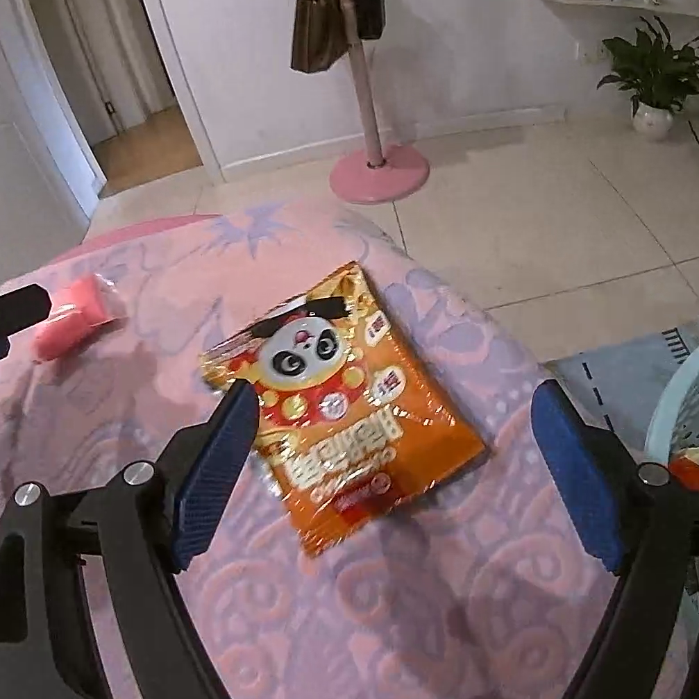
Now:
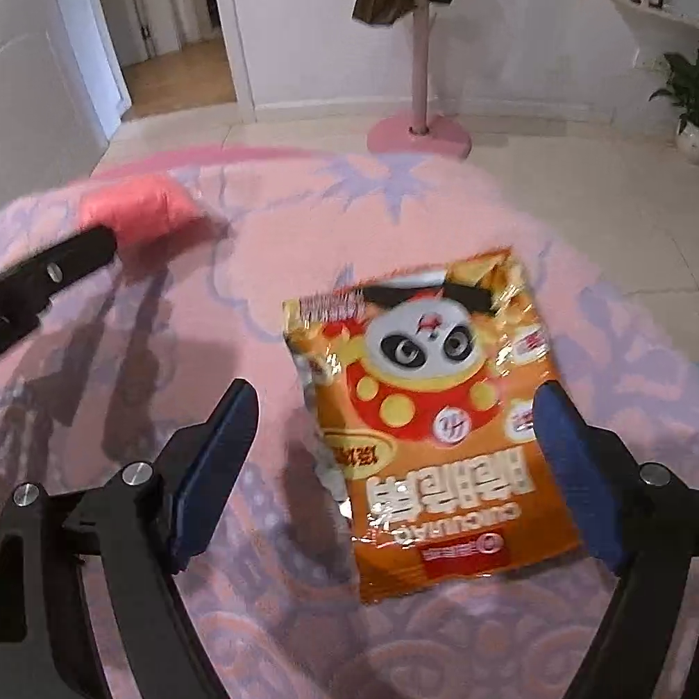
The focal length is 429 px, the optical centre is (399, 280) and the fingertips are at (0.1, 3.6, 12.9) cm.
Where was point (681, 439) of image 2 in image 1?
[483, 399]
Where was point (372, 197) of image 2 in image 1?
[240, 243]
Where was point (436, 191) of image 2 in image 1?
[289, 229]
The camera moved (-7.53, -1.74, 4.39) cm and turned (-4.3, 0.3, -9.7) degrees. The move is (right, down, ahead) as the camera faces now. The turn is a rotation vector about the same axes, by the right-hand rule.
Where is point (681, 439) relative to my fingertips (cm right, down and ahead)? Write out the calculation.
In image 1: (483, 399)
Lens distortion: too large to triangulate
Depth ≈ 12.1 cm
Right of the camera ≈ 10.1 cm
Down from the camera ≈ 5.7 cm
Offset = (right, down, depth) − fingertips = (10.1, 5.7, 12.1) − (0.1, 3.6, 12.9) = (10.0, 2.1, -0.8) cm
Would the fingertips close on that exact spot? no
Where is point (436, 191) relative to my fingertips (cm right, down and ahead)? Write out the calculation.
In image 1: (289, 229)
Lens distortion: small
Corrected for the turn = (289, 229) rotated by (4.3, -0.3, 9.7) degrees = (298, 178)
Disparity in x = 298 − 436 = -138 px
Pixels from centre = 298 − 399 = -101 px
Depth = (focal length × move right − pixels from centre × move ahead) / disparity = (429 × (-7.53) − (-101) × 4.39) / (-138) = (-3230.37 − (-443.39)) / (-138) = -2786.98 / (-138) = 20.2 cm
Right of the camera = (x − centre x) × depth / focal length = (436 − 399) × 20.2 / 429 = 1.7 cm
Down from the camera = (y − centre y) × depth / focal length = (191 − 280) × 20.2 / 429 = -4.2 cm
Offset = (right, down, depth) − fingertips = (1.7, -4.2, 20.2) − (0.1, 3.6, 12.9) = (1.6, -7.8, 7.3) cm
Would the fingertips close on that exact spot? no
